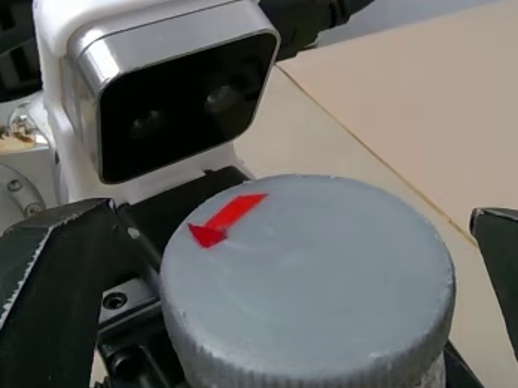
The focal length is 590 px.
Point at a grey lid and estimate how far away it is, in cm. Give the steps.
Position in the image: (314, 314)
Edges: (161, 295), (453, 295)
Apparent size = 453 - 161 = 292 px
Real size ≈ 4.3 cm
Depth = focal length · real size / apparent size = 590 · 4.3 / 292 = 8.7 cm
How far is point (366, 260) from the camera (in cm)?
8.8
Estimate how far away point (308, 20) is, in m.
0.15
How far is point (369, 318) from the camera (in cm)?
8.0
